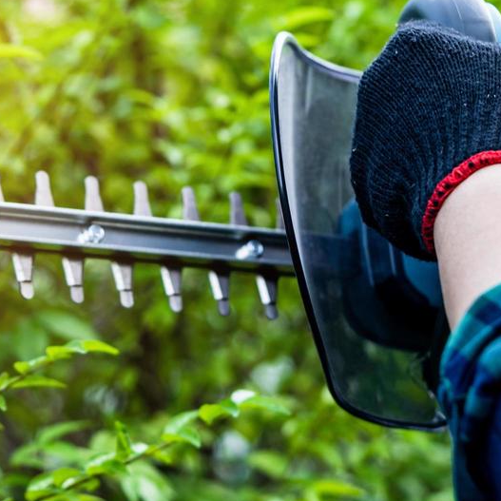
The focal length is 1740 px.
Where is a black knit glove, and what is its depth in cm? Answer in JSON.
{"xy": [451, 123], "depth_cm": 80.5}
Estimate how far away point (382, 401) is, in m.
1.018
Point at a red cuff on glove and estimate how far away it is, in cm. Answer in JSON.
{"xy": [466, 175], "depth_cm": 78.1}
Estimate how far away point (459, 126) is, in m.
0.801
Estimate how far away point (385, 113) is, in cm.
84.0
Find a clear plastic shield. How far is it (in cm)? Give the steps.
Position in the image: (347, 252)
Endpoints: (283, 33), (400, 425)
Size in pixels = √((400 - 283)² + (425 - 33)²) = 409 px
Physical size ≈ 23.1 cm
Depth = focal length · physical size / size in pixels = 1740 · 23.1 / 409 = 98.3 cm
